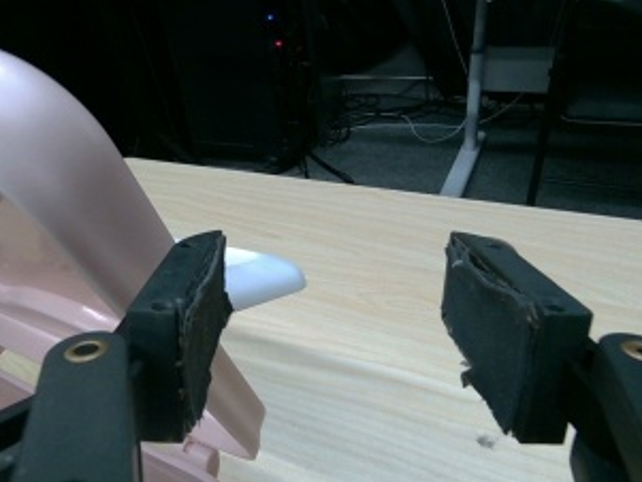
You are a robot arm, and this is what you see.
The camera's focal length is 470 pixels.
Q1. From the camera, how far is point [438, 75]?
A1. 1.98 m

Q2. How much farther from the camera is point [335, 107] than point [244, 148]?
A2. 0.31 m

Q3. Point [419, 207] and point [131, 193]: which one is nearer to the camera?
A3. Point [131, 193]

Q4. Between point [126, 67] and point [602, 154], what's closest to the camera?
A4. Point [126, 67]

